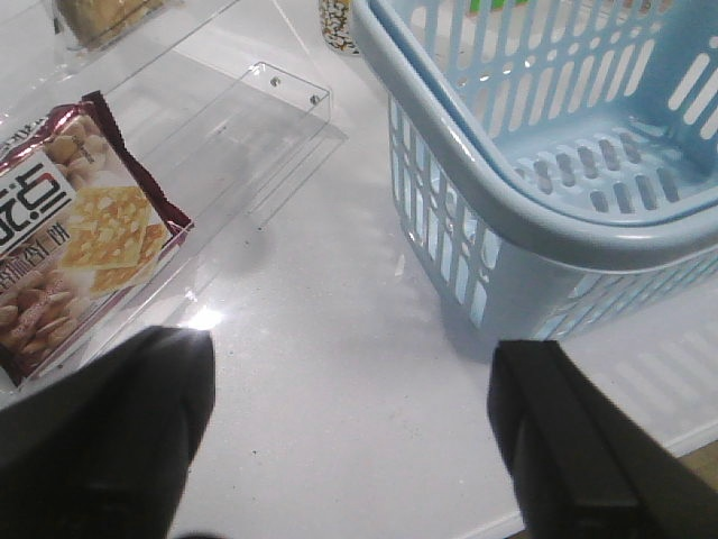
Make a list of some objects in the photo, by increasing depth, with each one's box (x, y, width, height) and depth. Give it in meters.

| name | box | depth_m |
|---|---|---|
| brown snack package | [0, 92, 191, 292] | 0.336 |
| light blue plastic basket | [352, 0, 366, 339] | 0.458 |
| clear plastic tray | [0, 52, 330, 353] | 0.485 |

